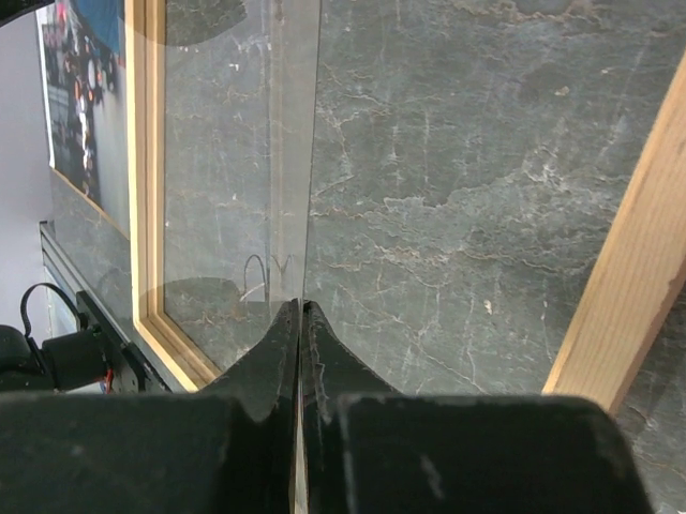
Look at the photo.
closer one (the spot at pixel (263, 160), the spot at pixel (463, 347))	The spot at pixel (463, 347).
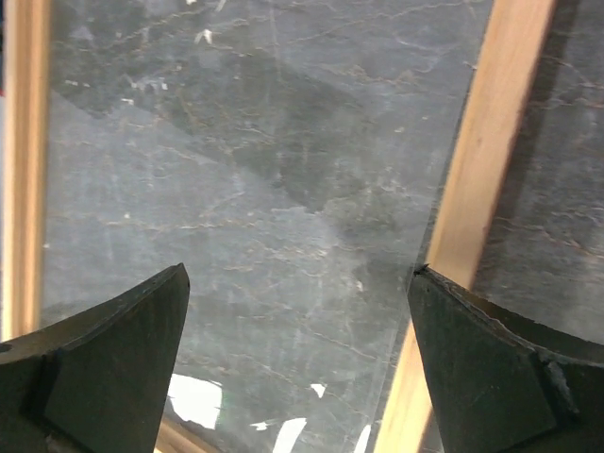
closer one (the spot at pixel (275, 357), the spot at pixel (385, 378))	The spot at pixel (385, 378).
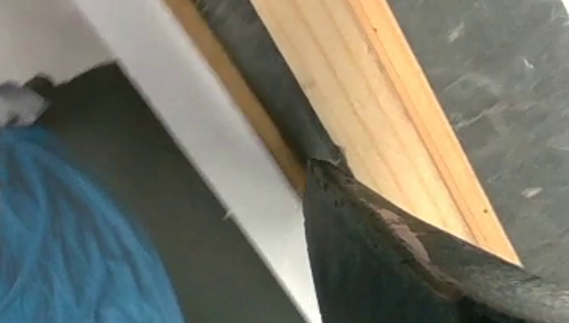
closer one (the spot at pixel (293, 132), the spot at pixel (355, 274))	The spot at pixel (355, 274).
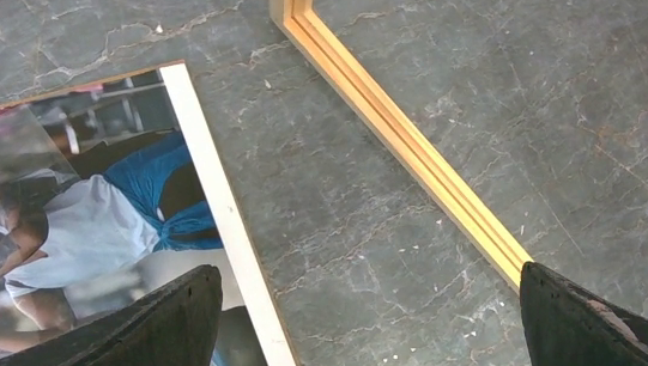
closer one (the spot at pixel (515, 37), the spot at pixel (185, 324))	The spot at pixel (185, 324).
